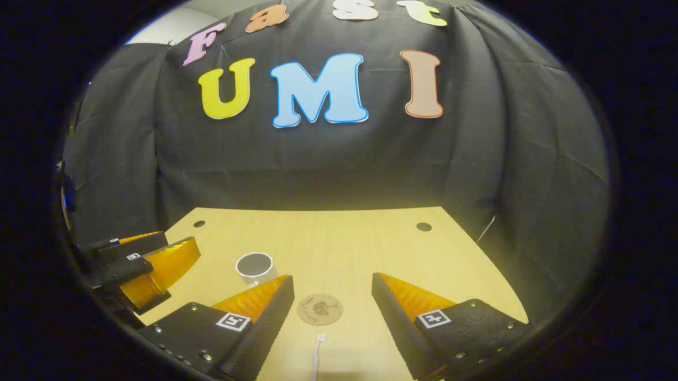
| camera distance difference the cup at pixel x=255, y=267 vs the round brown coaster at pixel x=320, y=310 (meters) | 0.044 |
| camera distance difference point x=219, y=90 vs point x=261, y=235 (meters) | 0.077 |
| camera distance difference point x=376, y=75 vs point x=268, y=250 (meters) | 0.077 |
